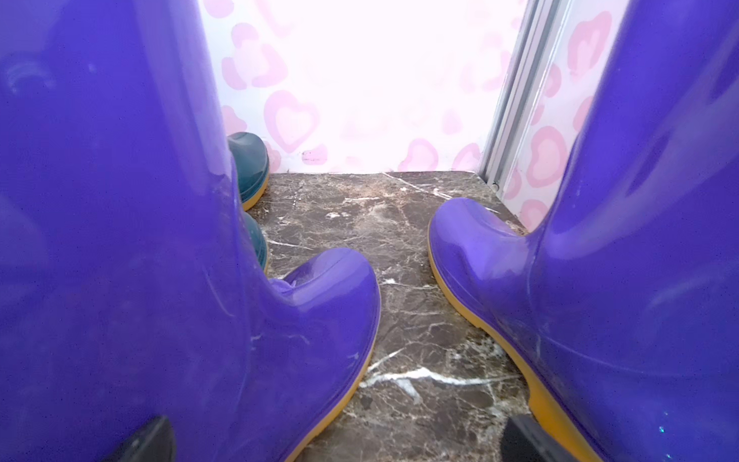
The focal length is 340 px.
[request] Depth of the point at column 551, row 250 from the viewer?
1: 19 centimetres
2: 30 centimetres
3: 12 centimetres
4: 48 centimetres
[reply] 1
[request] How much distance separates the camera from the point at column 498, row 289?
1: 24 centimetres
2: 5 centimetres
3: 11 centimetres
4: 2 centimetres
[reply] 1
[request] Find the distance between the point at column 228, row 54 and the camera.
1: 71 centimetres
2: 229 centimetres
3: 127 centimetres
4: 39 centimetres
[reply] 4
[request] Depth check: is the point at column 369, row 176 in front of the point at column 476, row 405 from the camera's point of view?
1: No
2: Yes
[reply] 1
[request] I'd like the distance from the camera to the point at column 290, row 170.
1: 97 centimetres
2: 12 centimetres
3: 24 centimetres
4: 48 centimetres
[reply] 4
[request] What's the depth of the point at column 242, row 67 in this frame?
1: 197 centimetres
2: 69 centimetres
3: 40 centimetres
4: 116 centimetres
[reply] 3
